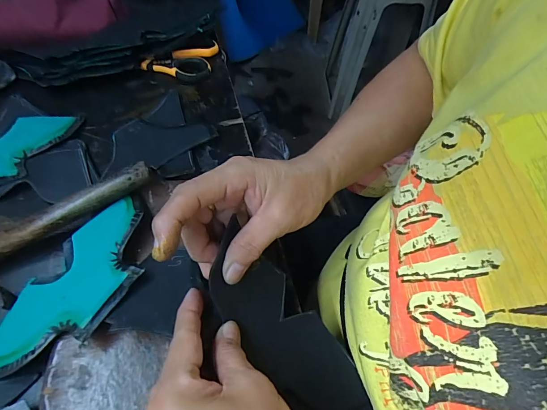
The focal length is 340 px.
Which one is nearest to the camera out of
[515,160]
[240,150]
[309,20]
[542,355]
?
[542,355]

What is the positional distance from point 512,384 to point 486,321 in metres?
0.028

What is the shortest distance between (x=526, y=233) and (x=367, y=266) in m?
0.119

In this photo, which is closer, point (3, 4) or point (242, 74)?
point (3, 4)

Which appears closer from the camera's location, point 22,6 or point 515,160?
point 515,160

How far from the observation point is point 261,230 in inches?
9.25

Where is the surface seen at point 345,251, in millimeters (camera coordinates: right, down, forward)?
(79, 51, 370)

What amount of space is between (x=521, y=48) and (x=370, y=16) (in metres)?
1.098

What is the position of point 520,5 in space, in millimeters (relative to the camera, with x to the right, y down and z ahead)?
(131, -106, 179)

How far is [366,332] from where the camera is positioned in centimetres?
24.9

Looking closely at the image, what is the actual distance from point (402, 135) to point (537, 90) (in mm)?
152

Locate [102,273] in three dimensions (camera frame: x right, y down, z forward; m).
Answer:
(-0.138, 0.055, 0.272)

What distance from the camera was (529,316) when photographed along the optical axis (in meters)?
0.152

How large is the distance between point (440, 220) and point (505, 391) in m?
0.086

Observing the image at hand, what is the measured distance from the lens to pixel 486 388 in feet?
0.510

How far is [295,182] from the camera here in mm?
239

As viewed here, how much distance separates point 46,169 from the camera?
14.13 inches

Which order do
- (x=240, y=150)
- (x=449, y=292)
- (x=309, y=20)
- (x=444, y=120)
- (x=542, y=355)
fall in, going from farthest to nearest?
(x=309, y=20) → (x=240, y=150) → (x=444, y=120) → (x=449, y=292) → (x=542, y=355)

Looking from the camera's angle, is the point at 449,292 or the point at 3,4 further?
the point at 3,4

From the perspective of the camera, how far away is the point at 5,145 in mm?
368

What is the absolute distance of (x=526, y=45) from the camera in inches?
6.76

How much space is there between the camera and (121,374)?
0.811ft

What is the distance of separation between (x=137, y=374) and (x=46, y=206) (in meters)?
0.206
